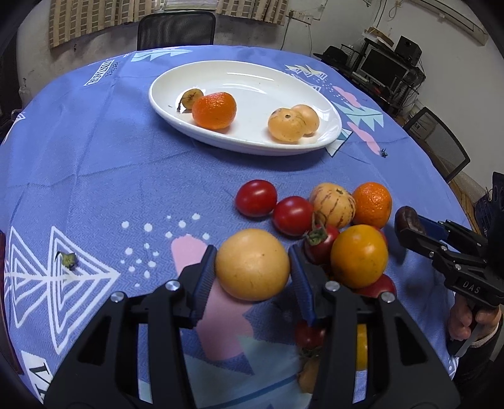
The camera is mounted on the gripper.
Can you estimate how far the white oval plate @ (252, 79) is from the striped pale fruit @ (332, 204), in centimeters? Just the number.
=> 27.4
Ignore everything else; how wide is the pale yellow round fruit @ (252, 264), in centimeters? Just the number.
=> 4.3
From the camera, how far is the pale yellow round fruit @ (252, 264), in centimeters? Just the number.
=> 9.8
